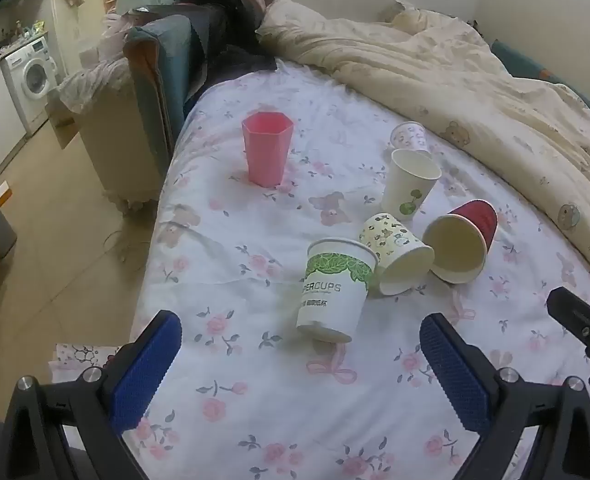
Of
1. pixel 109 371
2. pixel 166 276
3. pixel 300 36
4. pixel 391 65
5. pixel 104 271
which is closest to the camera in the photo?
pixel 109 371

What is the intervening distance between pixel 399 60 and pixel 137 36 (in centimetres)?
65.5

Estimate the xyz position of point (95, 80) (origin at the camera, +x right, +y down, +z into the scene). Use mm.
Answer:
(-511, -399, 496)

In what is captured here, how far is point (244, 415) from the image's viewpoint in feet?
0.667

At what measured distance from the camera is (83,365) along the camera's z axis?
465 millimetres

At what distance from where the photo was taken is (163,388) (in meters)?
0.203

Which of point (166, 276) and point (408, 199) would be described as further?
point (408, 199)

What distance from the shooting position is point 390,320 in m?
0.283

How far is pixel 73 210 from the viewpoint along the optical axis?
0.991 metres

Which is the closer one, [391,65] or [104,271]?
[391,65]

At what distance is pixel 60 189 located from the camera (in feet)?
3.526

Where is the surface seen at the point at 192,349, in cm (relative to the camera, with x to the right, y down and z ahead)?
(-9.5, 10.2, 23.6)

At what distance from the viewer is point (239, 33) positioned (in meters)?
0.847

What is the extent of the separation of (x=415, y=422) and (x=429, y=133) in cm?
54.2

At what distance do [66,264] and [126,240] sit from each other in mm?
292

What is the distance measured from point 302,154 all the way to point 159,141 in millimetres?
286

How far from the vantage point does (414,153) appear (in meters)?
0.354

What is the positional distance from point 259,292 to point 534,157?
0.566 meters

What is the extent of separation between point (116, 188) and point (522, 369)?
115.1cm

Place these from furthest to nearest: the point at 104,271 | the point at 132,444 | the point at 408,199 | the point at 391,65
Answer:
the point at 104,271 > the point at 391,65 > the point at 408,199 > the point at 132,444

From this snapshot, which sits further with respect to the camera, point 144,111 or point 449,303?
point 144,111

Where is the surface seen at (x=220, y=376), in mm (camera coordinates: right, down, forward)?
(-67, 121, 225)

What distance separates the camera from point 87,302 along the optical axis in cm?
74.6
